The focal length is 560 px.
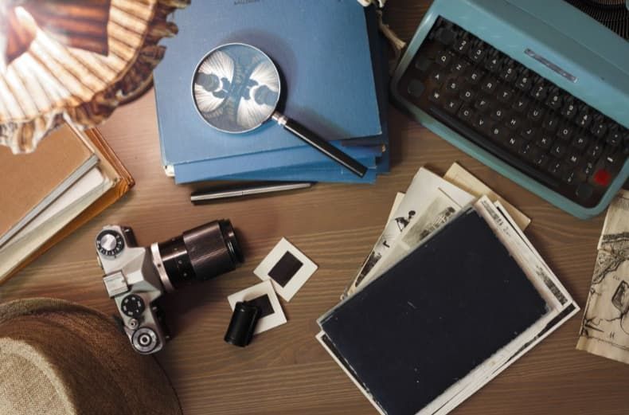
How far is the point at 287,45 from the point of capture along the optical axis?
2.59ft

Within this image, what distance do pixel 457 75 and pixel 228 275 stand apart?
0.46m

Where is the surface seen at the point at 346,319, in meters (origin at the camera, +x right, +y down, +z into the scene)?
(0.05, 0.16, 0.83)

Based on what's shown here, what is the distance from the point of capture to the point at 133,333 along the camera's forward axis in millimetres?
767

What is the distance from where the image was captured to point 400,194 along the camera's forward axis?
0.87 meters

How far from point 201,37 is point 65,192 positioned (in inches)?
11.4

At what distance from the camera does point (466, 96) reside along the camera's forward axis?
0.82m

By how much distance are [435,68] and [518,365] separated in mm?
467

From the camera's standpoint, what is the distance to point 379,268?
86 cm

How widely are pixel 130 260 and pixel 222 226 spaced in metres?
0.13

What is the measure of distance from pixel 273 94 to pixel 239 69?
0.19 feet

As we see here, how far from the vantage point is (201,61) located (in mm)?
784

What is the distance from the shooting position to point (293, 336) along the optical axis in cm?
86

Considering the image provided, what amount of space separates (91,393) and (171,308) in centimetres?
21

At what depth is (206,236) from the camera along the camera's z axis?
0.80 metres

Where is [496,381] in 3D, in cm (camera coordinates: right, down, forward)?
(28, 27, 86)

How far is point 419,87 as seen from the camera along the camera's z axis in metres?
0.84

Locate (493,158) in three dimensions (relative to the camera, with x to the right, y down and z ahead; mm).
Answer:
(265, -73, 833)
